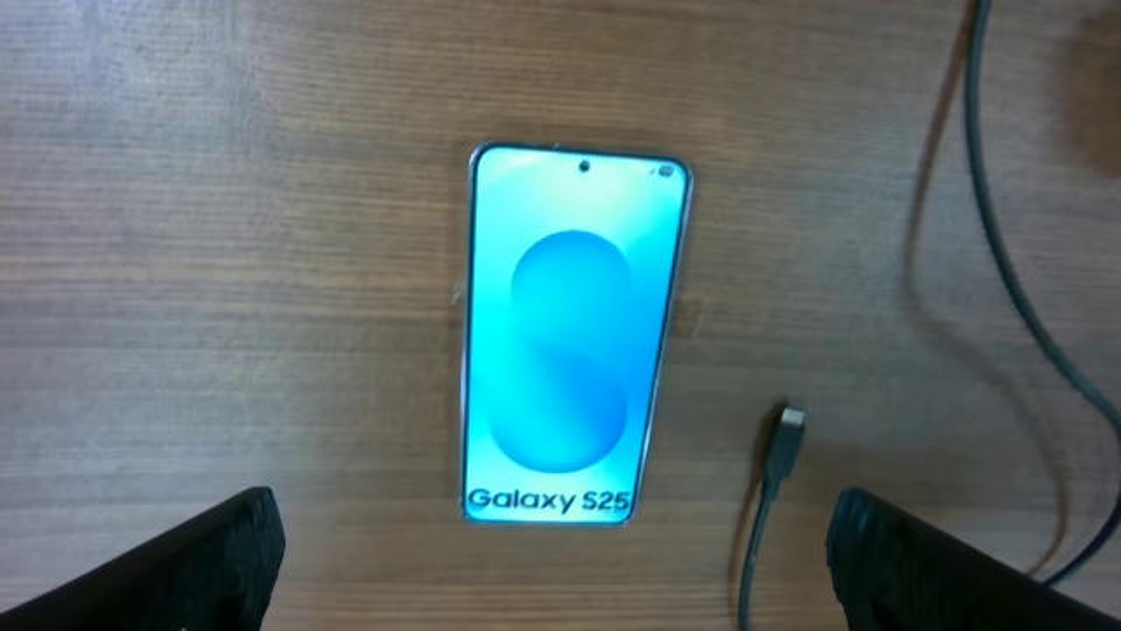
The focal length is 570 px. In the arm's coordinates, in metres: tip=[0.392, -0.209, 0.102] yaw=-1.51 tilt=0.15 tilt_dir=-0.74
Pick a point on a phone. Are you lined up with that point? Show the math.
Phone: at (578, 211)
Spot straight below the gripper: (525, 311)
Gap right in the picture ≈ 0.018 m
Gap up in the picture ≈ 0.033 m
Picture right, in the arm's axes = (cos(yaw), sin(yaw)) = (cos(-1.51), sin(-1.51)) = (0.061, -0.998)
Picture up, in the arm's axes = (-sin(yaw), cos(yaw)) = (0.998, 0.061)
Move = gap right × picture right + gap up × picture up = 0.018 × (0.061, -0.998) + 0.033 × (0.998, 0.061) = (0.034, -0.016) m
Target = tip + move = (0.392, -0.209) + (0.034, -0.016) = (0.426, -0.225) m
Distance to move = √(0.034² + (-0.016)²) = 0.038 m
Lined up (within 0.02 m)? 0.038 ≥ 0.02, so no
